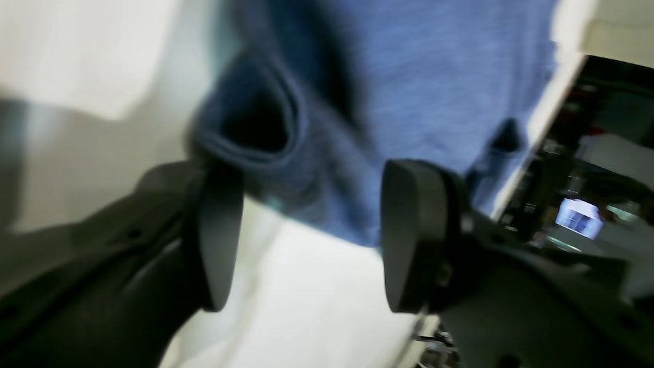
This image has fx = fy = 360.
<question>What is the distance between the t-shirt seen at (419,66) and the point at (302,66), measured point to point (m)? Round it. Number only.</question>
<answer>0.10</answer>
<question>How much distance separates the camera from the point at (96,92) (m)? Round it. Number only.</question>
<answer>0.08</answer>
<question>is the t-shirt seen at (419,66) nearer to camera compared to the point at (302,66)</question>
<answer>no</answer>
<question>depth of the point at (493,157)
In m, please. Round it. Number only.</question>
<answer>0.42</answer>
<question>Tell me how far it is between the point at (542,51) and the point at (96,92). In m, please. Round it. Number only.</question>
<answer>0.44</answer>
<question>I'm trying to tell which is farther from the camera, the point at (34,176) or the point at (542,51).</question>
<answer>point at (542,51)</answer>
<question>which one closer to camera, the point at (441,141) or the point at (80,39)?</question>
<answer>point at (80,39)</answer>
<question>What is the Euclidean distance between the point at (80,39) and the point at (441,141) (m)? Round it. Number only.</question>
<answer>0.24</answer>
